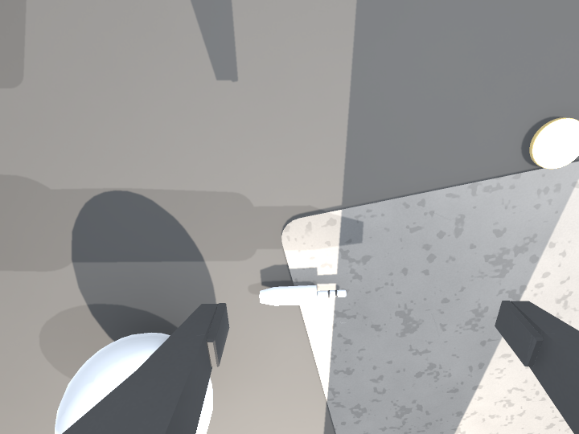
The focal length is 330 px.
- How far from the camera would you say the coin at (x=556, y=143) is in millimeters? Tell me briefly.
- The depth is 130 mm.
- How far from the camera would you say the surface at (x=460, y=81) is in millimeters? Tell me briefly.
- The depth is 125 mm.
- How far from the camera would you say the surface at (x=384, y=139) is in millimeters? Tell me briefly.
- The depth is 135 mm.
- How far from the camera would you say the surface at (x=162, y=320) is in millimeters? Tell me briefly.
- The depth is 178 mm.
